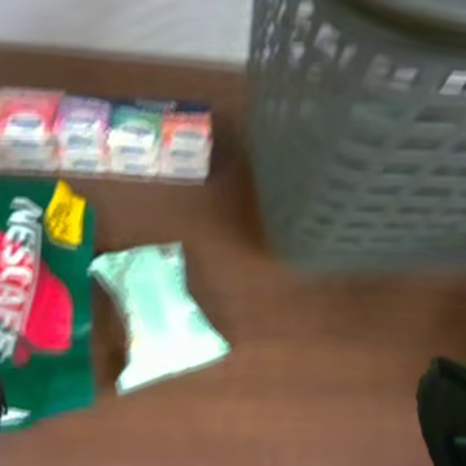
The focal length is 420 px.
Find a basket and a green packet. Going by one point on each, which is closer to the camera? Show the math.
Basket: pixel (443, 114), depth ≈ 22.7 cm
Green packet: pixel (175, 343), depth ≈ 32.4 cm
Compare the depths: 22.7 < 32.4
Closer to the camera: basket
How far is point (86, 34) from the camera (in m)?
0.57
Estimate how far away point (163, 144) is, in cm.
42.1
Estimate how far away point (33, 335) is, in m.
0.31
